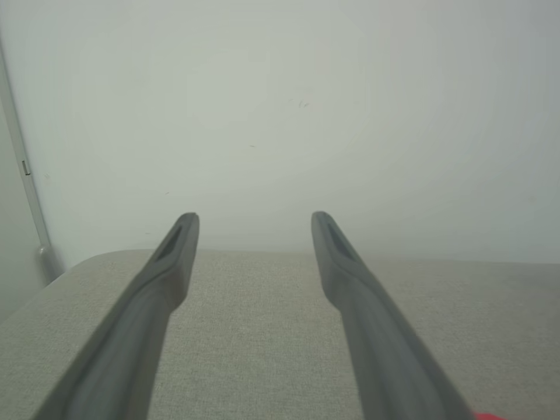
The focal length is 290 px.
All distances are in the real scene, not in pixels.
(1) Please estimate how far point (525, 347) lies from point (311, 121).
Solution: roughly 49.7 cm
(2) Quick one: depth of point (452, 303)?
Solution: 38.6 cm from the camera.
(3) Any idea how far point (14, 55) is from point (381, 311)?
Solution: Looks like 85.9 cm.
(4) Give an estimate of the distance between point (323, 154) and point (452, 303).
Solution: Looks like 37.8 cm.
